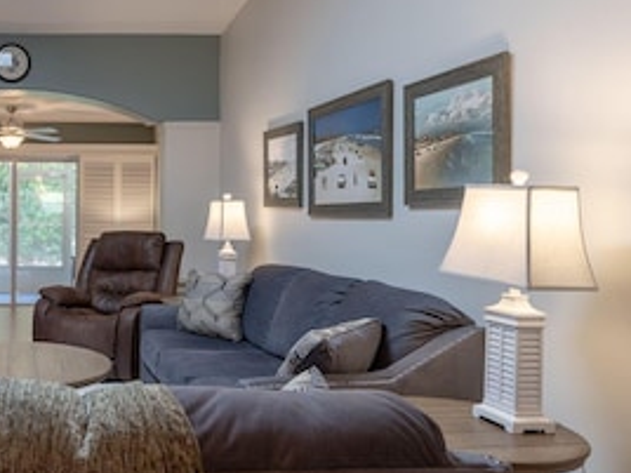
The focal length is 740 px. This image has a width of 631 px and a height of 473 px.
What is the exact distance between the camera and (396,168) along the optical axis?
349cm

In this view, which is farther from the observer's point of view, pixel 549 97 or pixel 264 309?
pixel 264 309

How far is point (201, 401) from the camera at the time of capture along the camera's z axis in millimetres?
1201

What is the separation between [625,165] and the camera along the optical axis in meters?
2.22

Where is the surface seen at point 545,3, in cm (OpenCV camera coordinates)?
(69, -73, 255)

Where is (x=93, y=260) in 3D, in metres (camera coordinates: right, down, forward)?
(-1.71, 0.18, 5.51)

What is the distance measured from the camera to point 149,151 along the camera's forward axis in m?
9.23

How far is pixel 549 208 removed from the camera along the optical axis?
2.06m

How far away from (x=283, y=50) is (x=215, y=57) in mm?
1726

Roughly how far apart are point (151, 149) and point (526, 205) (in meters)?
7.71

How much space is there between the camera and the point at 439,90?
3.10 meters

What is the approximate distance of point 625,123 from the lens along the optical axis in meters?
2.23

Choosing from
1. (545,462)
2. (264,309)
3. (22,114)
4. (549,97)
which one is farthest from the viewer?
(22,114)

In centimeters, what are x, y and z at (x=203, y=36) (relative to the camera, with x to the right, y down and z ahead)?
(-99, -174, 646)

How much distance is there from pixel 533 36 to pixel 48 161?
759 centimetres

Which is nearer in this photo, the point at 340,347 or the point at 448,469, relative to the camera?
the point at 448,469

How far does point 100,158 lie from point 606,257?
7706mm

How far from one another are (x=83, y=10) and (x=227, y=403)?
5060mm

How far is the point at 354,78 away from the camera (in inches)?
154

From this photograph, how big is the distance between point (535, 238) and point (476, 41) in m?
1.11

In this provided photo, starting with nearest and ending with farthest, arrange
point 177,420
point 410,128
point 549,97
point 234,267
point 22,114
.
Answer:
point 177,420
point 549,97
point 410,128
point 234,267
point 22,114

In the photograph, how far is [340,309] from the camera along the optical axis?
10.8ft

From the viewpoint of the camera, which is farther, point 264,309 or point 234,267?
point 234,267
